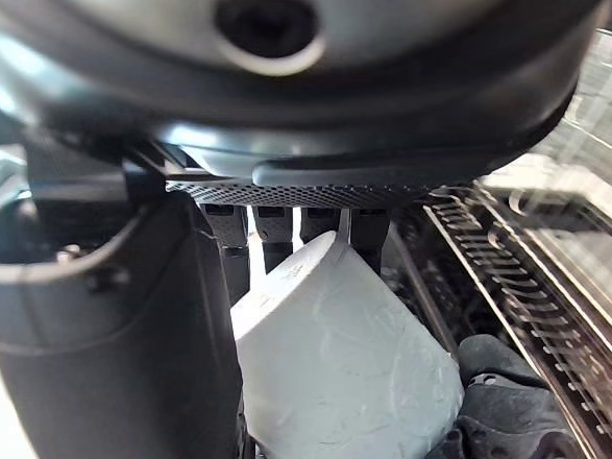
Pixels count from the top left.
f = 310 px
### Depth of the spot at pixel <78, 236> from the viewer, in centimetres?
5.0 centimetres

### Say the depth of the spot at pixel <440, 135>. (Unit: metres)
0.056 metres

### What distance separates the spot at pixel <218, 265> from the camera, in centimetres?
6.9 centimetres

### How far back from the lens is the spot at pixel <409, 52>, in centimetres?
4.7 centimetres

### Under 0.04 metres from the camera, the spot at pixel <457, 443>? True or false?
false

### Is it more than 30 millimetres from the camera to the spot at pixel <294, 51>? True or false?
true

